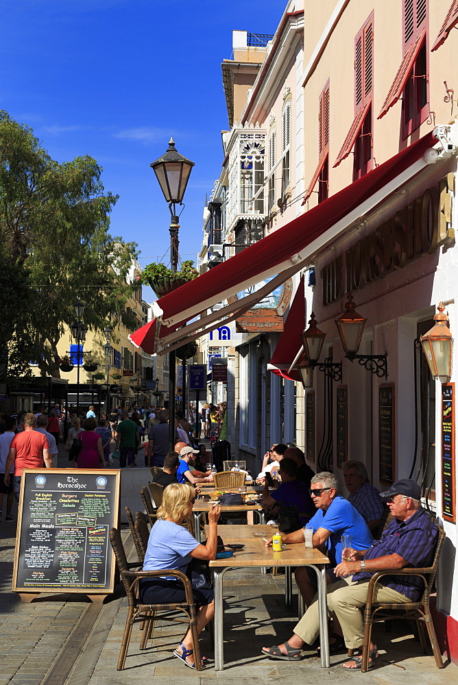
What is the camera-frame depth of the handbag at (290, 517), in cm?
732.4
